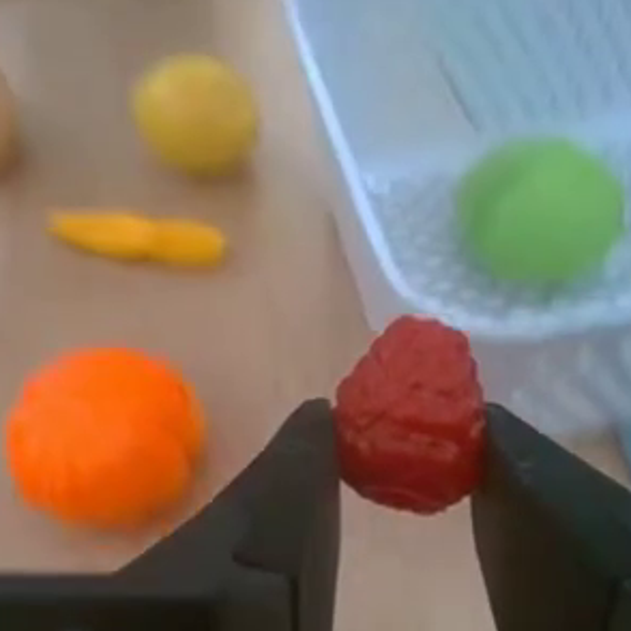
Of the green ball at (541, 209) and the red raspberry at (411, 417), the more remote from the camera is the green ball.
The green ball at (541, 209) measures 52 millimetres across.
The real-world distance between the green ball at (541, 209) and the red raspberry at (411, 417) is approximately 143 millimetres.
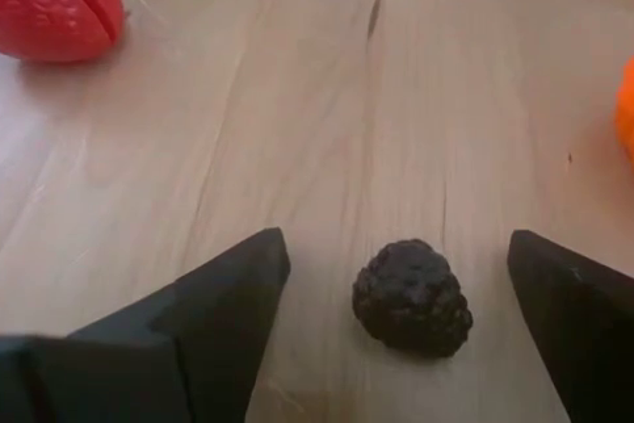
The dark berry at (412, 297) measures 27 millimetres across.
